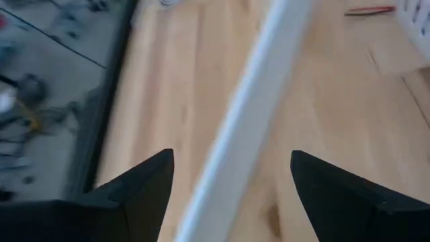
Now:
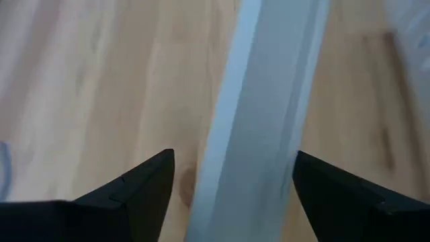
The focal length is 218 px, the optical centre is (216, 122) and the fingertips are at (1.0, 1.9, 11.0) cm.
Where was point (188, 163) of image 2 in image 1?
[271, 201]
